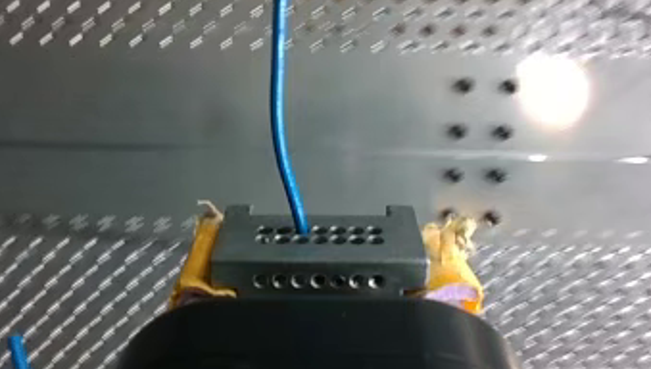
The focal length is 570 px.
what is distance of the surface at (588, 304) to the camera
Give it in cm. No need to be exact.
It's roughly 43cm from the lens.

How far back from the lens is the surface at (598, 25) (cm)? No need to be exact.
Somewhere near 38cm.

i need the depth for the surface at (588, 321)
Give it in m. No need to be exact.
It's roughly 0.43m from the lens.

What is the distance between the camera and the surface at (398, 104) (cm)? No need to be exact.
Depth: 40cm.

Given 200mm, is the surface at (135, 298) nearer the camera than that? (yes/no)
no

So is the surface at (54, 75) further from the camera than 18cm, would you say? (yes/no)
yes

